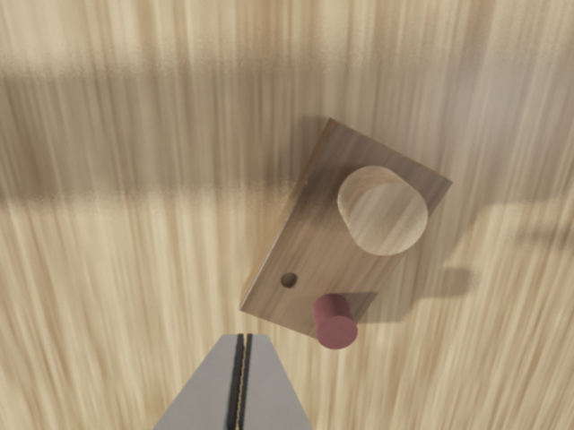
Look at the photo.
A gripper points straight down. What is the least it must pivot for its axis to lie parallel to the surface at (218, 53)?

Around 90°

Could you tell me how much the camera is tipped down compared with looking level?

Around 68°

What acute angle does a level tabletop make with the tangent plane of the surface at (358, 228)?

Around 0°

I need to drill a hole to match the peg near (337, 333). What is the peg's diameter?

Around 2 cm

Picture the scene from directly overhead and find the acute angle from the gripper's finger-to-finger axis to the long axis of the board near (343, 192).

Around 65°

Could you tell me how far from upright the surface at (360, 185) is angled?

Around 0°

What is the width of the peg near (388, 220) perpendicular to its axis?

Around 3 cm

